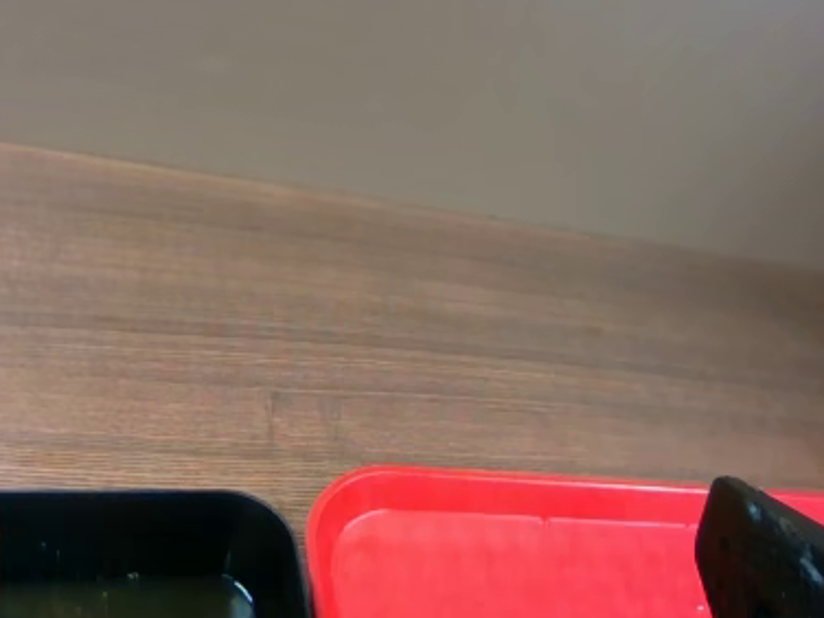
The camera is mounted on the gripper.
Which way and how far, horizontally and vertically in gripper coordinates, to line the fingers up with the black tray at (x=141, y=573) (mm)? Left: 76 millimeters; down: 149 millimeters.
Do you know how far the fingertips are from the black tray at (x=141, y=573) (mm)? Roughly 205 millimeters.
